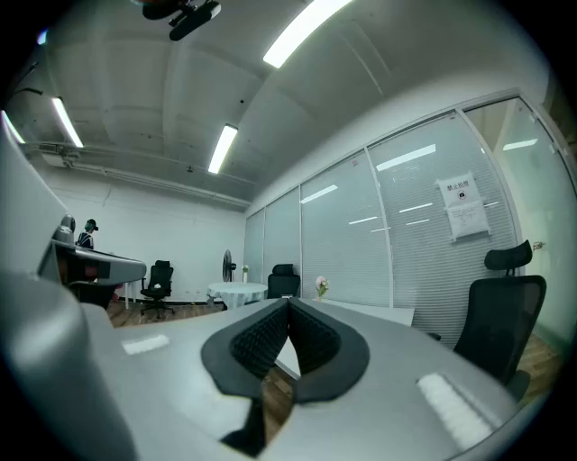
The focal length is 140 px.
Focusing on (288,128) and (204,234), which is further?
(204,234)

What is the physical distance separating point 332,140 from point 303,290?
216.4cm

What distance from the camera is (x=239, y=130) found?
7.607 feet

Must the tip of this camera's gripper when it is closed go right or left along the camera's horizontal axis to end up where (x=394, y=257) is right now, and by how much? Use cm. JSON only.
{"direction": "right", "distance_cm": 91.8}

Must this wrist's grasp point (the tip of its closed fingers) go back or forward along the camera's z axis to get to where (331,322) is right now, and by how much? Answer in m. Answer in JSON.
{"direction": "back", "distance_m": 0.039}

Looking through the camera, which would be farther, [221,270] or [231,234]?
[231,234]

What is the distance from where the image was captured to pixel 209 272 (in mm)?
3072

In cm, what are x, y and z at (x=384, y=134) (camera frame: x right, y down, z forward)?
(103.0, -103.2, 108.6)

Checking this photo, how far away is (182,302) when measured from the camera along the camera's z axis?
2533 millimetres

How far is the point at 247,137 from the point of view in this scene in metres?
2.508

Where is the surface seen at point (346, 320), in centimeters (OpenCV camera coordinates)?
(3.4, 5.2, 6.7)

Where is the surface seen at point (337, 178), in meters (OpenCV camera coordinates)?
(0.618, -0.652, 1.571)

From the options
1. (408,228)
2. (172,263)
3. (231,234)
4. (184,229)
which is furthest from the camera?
(231,234)

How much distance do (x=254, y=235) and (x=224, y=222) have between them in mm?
1082

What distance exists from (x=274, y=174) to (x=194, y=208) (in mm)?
2284

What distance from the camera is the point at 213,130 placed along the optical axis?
2263 mm

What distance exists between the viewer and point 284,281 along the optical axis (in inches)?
73.08

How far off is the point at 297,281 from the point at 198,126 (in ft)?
11.456

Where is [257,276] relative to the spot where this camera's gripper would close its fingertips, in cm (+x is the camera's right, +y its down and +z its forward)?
(-64.1, 92.3, 267.0)

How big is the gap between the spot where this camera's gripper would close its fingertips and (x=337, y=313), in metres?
0.049

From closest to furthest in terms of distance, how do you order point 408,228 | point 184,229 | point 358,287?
point 408,228 < point 358,287 < point 184,229

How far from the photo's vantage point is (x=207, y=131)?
7.405 feet

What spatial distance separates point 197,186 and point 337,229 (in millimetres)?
3521

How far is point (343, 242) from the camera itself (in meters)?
1.395

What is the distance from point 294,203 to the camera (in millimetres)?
2177

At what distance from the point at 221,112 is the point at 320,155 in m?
2.045
